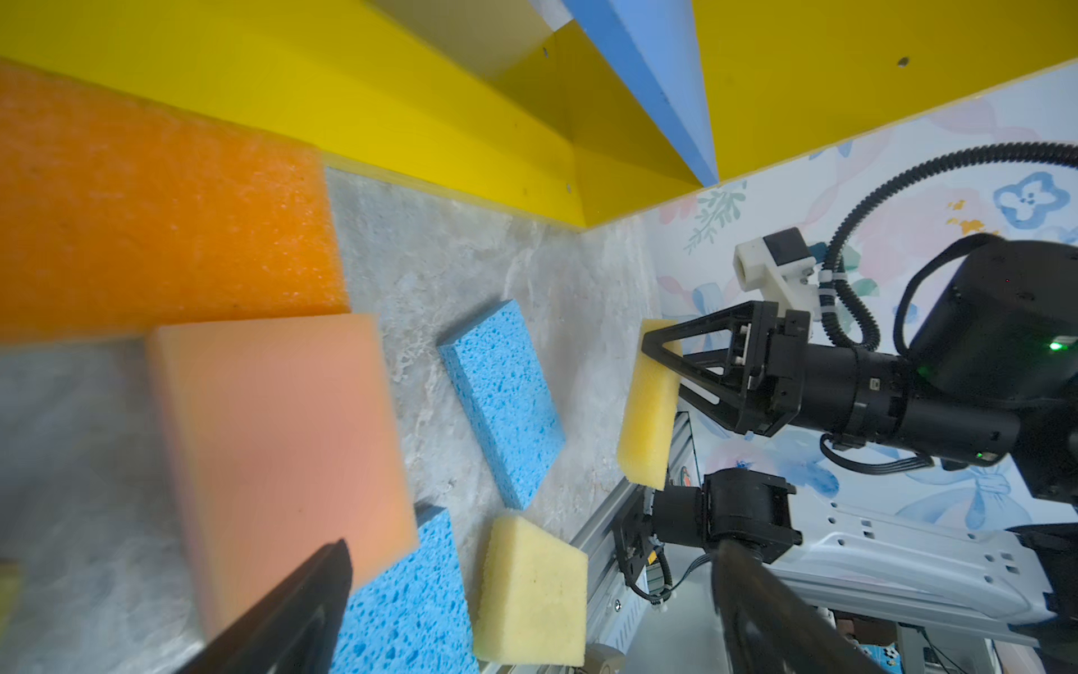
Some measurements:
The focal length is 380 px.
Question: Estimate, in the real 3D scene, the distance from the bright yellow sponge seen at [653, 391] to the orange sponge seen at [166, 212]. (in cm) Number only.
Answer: 27.5

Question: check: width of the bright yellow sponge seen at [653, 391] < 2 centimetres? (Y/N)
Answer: N

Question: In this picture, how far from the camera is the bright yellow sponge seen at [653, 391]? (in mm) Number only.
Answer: 284

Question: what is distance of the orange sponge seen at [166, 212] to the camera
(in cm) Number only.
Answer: 11.9

